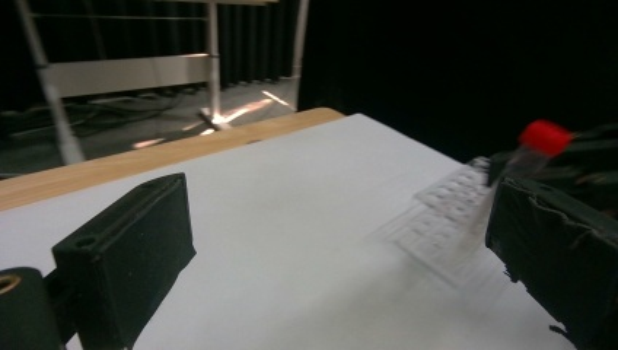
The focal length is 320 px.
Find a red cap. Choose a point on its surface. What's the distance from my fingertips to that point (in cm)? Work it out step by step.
Where the fingertips would meet: pixel (335, 196), depth ≈ 11.4 cm
Red cap: pixel (544, 136), depth ≈ 17.5 cm
Ahead = object depth − fingertip depth = 17.5 − 11.4 = 6.1 cm
Right of the fingertips ≈ 12.1 cm
Down from the fingertips ≈ -2.9 cm
Straight-line distance = √(ahead² + right² + down²) = √(6.1² + 12.1² + (-2.9)²) = 13.9 cm
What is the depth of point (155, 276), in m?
0.072
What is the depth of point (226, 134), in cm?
56.8
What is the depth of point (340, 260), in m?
0.334
